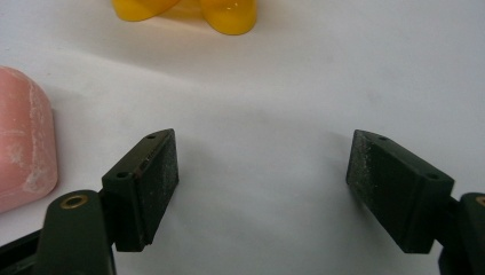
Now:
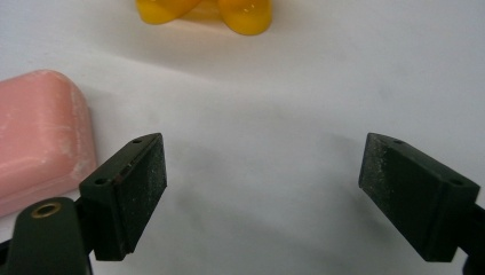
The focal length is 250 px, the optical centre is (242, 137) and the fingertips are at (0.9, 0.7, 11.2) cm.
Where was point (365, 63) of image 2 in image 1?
[353, 66]
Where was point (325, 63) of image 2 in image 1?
[312, 65]
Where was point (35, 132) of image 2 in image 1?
out of view
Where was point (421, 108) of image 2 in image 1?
[411, 113]
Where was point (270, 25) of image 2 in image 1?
[254, 25]
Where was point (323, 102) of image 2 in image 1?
[309, 105]
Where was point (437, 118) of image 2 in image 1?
[428, 123]
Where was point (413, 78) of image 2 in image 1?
[402, 82]
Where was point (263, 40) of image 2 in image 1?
[247, 41]
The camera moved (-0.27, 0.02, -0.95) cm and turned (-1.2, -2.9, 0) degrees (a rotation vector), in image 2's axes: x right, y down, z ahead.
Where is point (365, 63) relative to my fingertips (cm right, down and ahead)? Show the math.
Same point in image 1: (353, 66)
Lens distortion: small
Corrected for the turn = (353, 66) rotated by (1.2, 2.9, 0) degrees = (369, 58)
Shift in y = 58 - 63 = -5 px, too small to triangulate
Depth ≈ 13.8 cm
Right of the camera = (x - centre x) * depth / focal length = (365 - 242) * 13.8 / 250 = 6.8 cm
Down from the camera = (y - centre y) * depth / focal length = (63 - 137) * 13.8 / 250 = -4.1 cm
Offset = (right, down, depth) - fingertips = (6.8, -4.1, 13.8) - (0.9, 0.7, 11.2) = (5.9, -4.8, 2.6) cm
Between the fingers? no
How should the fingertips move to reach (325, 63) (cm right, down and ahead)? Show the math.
Same point in image 1: (312, 65)
Lens distortion: small
Corrected for the turn = (312, 65) rotated by (1.2, 2.9, 0) degrees = (326, 58)
Shift in y = 58 - 63 = -5 px, too small to triangulate
Depth ≈ 13.9 cm
Right of the camera = (x - centre x) * depth / focal length = (325 - 242) * 13.9 / 250 = 4.6 cm
Down from the camera = (y - centre y) * depth / focal length = (63 - 137) * 13.9 / 250 = -4.1 cm
Offset = (right, down, depth) - fingertips = (4.6, -4.1, 13.9) - (0.9, 0.7, 11.2) = (3.7, -4.8, 2.7) cm
Between the fingers? no
